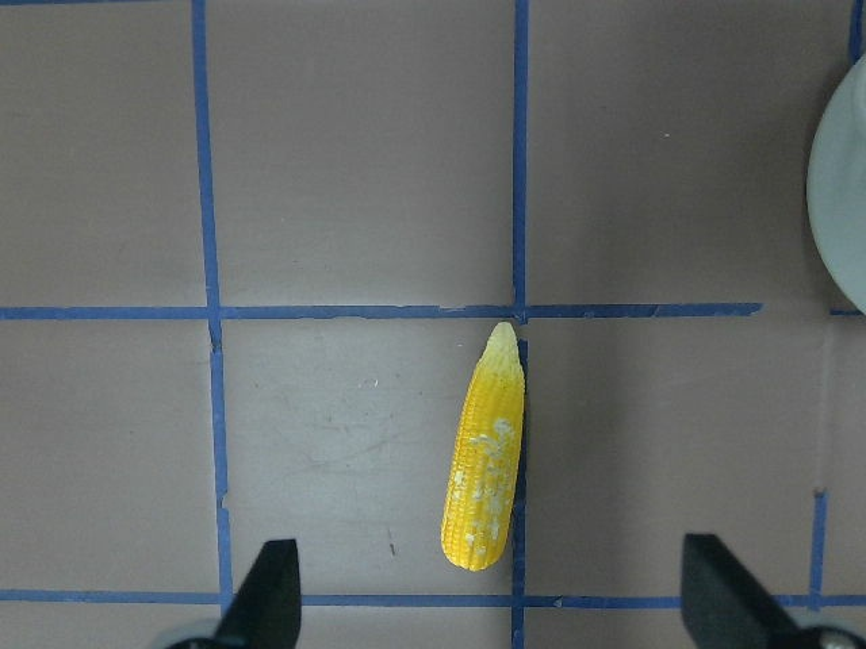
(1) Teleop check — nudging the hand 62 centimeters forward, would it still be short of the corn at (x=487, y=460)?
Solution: No.
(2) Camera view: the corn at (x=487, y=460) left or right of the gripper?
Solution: Right.
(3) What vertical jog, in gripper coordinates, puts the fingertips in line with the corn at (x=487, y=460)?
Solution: Down: 7.2 centimeters.
